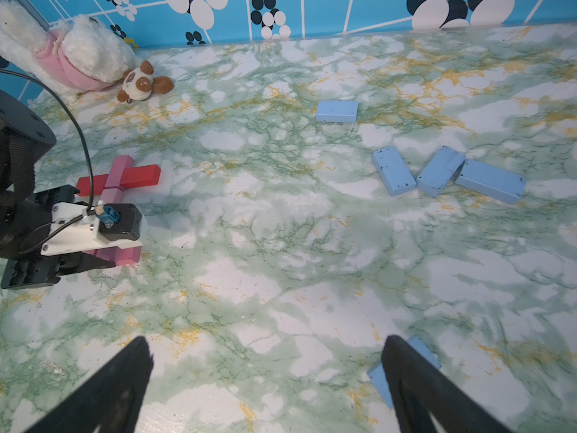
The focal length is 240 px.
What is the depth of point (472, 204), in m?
0.29
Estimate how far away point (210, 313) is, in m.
0.29
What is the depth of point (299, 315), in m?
0.27
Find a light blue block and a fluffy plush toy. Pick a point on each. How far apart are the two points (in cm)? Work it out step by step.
Light blue block: at (503, 185), depth ≈ 27.7 cm
Fluffy plush toy: at (140, 83), depth ≈ 47.4 cm
Difference in the image plane ≈ 55.4 cm
Depth difference = 47.4 - 27.7 = 19.7 cm
Distance = √(difference in the image plane² + depth difference²) = √(55.4² + 19.7²) = 58.8 cm
